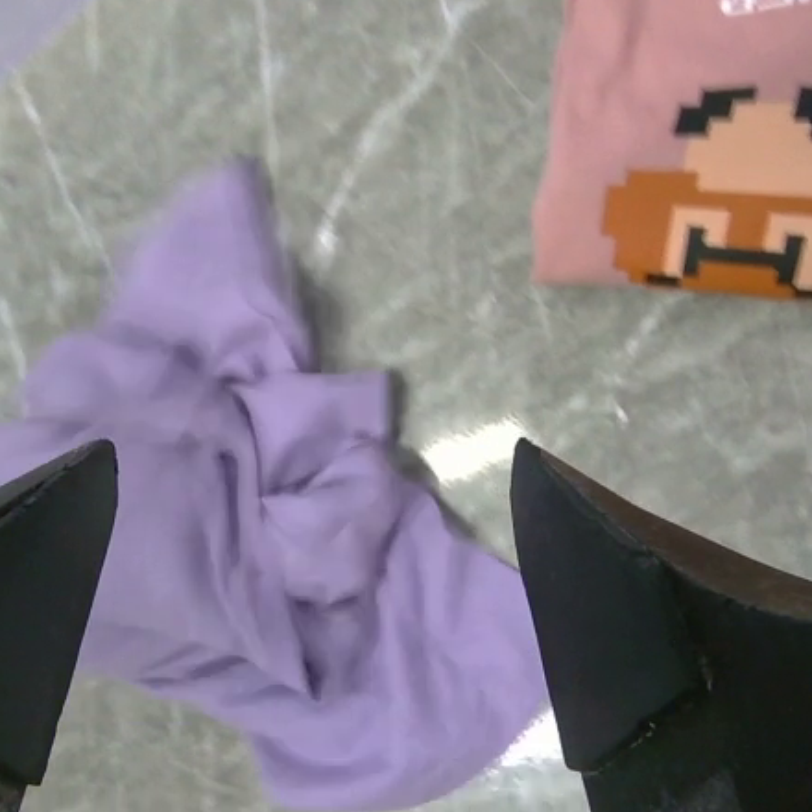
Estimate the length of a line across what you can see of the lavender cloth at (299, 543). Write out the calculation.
Actual size ≈ 35.3 cm
Endpoints: (83, 332), (506, 745)
Apparent size = √((506 - 83)² + (745 - 332)²) = 591 px
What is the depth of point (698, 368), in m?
0.315
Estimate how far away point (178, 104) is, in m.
0.480
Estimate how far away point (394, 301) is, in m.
0.391
